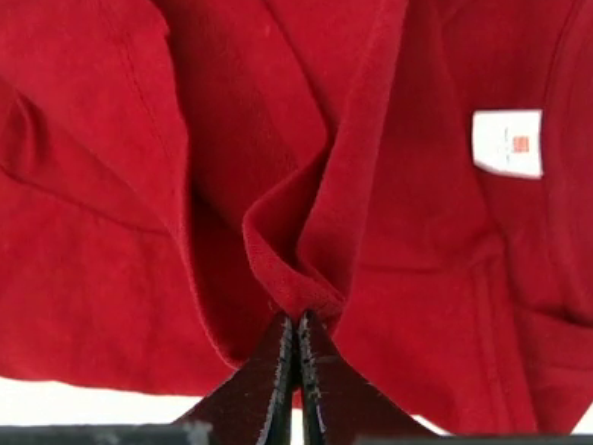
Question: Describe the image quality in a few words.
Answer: Slightly soft and blurry

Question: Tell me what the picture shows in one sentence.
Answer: A crumpled red garment with a small white label lies on a white surface while dark gripper fingers pinch part of its fabric.

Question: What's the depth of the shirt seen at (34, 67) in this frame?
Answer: Estimated at 0.218m.

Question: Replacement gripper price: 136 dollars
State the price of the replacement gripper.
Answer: 136 dollars

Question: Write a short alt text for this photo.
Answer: A dark gripper pinches a fold of red fabric on a white surface.

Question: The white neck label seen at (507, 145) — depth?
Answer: 0.227m or so.

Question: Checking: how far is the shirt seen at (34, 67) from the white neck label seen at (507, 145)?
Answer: Looks like 0.177m.

